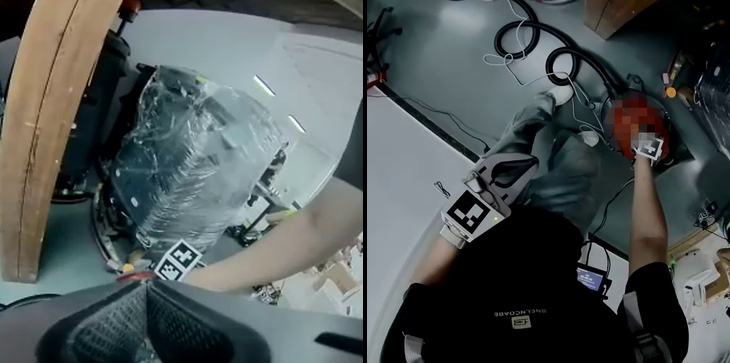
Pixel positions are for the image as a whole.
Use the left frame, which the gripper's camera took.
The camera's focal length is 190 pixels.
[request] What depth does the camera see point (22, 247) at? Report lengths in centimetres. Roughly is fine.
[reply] 50 cm
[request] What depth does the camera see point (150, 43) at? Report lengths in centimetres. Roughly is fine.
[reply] 152 cm
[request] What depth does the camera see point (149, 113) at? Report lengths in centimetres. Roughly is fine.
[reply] 86 cm
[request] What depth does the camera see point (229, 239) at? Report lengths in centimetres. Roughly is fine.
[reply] 215 cm
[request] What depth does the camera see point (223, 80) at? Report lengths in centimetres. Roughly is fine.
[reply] 216 cm
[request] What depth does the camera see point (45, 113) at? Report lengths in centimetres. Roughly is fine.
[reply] 34 cm
